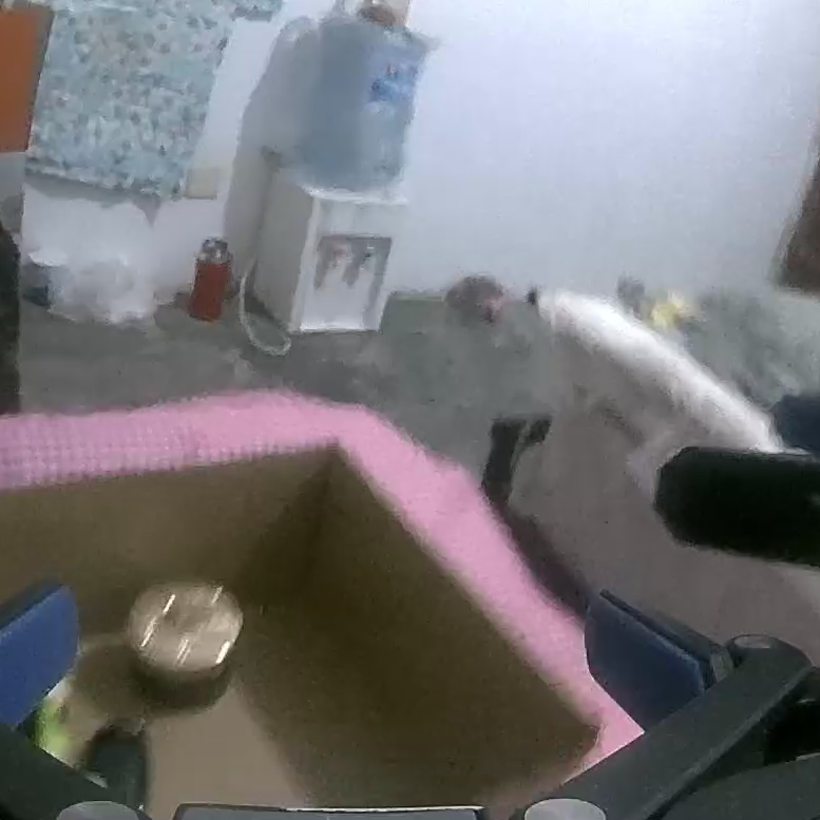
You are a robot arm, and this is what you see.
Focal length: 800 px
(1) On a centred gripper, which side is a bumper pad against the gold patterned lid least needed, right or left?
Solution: Right.
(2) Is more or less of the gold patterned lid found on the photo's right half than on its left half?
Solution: Less.
